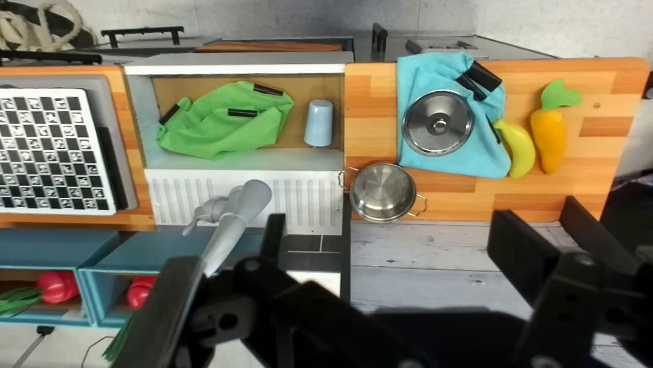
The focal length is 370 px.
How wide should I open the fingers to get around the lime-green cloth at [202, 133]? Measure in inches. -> Something like 4 inches.
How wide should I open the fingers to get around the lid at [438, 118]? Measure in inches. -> Something like 4 inches.
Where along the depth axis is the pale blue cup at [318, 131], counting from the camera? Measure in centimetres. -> Somewhere near 62 centimetres.
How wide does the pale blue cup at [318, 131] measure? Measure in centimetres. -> 4 centimetres
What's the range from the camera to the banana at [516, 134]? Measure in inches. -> 20 inches, roughly.
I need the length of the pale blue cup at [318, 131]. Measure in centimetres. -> My estimate is 8 centimetres.
